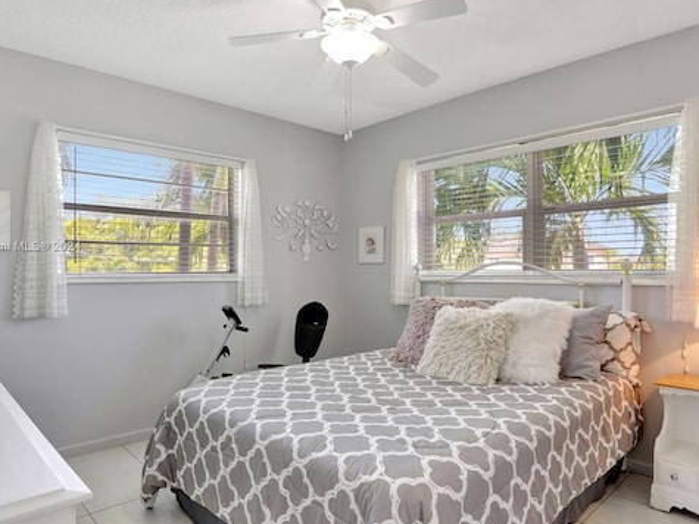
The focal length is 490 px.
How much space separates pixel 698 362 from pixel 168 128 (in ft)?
12.5

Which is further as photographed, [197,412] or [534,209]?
[534,209]

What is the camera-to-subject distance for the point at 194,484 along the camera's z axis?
2.21 metres

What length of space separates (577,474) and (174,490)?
1.91 m

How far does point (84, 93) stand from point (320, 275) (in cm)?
239

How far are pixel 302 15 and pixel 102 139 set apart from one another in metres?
1.75

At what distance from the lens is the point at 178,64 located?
10.5 ft

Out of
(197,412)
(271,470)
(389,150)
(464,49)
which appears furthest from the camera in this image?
(389,150)

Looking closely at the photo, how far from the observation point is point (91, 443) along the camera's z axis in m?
3.34

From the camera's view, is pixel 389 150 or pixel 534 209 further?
pixel 389 150

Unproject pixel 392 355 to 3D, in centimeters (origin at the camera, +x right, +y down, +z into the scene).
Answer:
(28, 61, 320)

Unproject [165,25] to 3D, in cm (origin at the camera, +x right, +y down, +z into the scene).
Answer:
(-101, -131, 268)

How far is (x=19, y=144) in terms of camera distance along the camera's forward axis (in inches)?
121

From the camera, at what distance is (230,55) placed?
3.07 metres

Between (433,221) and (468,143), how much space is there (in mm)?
717

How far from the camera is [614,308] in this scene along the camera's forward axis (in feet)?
9.70

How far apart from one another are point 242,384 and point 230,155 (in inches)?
86.7

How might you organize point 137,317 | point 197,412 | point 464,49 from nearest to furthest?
point 197,412 → point 464,49 → point 137,317

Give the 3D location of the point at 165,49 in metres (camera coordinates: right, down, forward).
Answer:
(-1.12, -1.30, 2.97)

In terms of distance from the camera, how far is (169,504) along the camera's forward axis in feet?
8.43

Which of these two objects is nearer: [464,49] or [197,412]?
[197,412]

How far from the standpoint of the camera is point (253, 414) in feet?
6.74

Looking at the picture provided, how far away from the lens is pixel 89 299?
3338 mm
